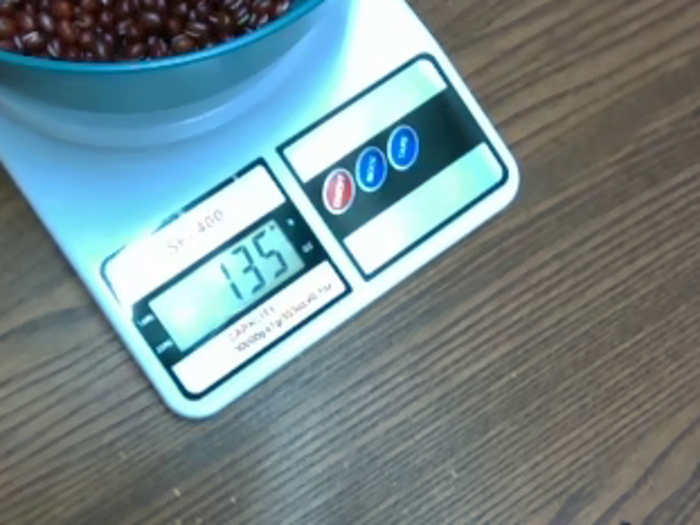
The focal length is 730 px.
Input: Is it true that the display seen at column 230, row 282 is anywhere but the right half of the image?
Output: Yes.
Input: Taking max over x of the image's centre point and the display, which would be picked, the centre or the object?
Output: The centre.
